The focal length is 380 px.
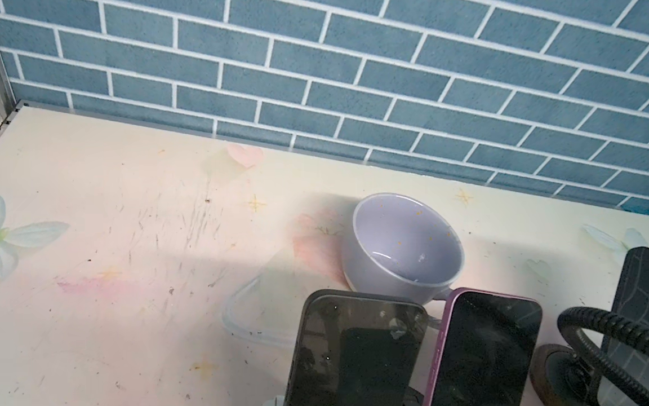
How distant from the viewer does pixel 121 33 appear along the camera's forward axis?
0.487 metres

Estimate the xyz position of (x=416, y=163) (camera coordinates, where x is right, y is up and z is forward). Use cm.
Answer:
(14.1, 5.4, 67.6)

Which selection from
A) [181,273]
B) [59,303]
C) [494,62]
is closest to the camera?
[59,303]

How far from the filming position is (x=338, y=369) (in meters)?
0.213

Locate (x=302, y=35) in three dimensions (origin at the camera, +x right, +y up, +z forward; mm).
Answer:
(-35, 197, 523)

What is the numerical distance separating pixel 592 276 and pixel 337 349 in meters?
0.519

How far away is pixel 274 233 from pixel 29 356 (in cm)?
28.0

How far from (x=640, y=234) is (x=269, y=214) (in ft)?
1.966

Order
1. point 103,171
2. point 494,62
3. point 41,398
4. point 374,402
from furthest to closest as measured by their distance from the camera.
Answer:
point 494,62 → point 103,171 → point 41,398 → point 374,402

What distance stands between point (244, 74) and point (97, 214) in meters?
0.271

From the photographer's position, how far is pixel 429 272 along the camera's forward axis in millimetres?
432

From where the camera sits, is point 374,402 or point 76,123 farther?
point 76,123

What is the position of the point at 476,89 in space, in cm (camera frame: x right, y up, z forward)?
(20.2, 14.1, 60.5)

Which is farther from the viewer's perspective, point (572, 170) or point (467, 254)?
point (572, 170)

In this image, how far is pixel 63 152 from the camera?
1.465 feet

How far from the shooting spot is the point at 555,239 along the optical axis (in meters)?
0.624

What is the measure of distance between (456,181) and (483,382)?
40.8 cm

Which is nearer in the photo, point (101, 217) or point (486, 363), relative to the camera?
point (486, 363)

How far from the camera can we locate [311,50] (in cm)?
53.7

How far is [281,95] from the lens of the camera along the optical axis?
570 mm

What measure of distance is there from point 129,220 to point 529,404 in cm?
46.6

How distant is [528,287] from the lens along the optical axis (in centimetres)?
53.5

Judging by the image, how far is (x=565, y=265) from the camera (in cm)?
58.8
